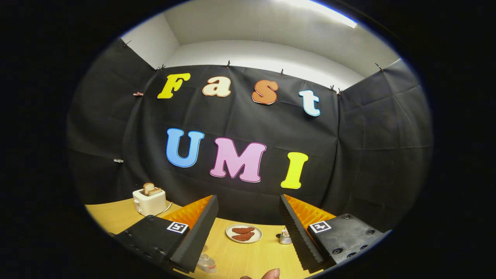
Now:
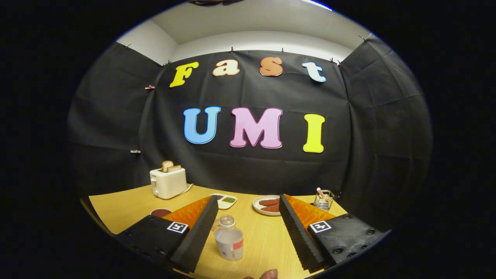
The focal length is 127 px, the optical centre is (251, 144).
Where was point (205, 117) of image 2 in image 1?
[188, 141]
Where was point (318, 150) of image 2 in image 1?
[295, 186]
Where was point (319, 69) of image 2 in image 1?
[315, 100]
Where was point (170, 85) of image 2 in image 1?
[158, 96]
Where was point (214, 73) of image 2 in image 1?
[204, 91]
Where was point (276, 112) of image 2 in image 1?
[260, 148]
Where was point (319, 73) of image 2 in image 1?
[315, 105]
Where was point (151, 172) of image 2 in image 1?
[134, 193]
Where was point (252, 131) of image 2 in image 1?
[233, 164]
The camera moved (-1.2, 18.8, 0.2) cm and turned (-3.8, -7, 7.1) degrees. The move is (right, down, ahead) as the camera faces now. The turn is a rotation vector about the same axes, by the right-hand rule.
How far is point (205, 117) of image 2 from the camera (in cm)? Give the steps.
In image 1: (188, 141)
Lens distortion: too large to triangulate
Depth by eye ≈ 84.6 cm
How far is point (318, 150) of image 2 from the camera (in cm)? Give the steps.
In image 1: (295, 186)
Lens distortion: too large to triangulate
Depth by eye ≈ 74.3 cm
